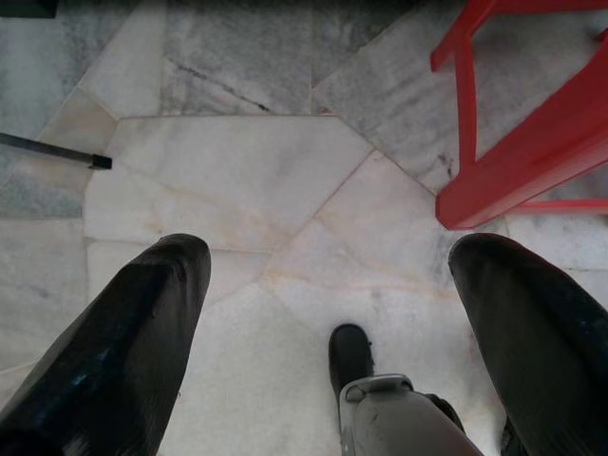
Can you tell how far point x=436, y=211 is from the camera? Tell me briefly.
Close to 65.2cm.
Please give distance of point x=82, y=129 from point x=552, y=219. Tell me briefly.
About 85.4cm apart.
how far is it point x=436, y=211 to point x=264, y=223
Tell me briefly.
roughly 29.4cm
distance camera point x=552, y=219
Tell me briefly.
64.0cm.
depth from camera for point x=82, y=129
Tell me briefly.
72.4cm, roughly.
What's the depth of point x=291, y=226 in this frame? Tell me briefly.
The camera is 66.9cm from point x=291, y=226.
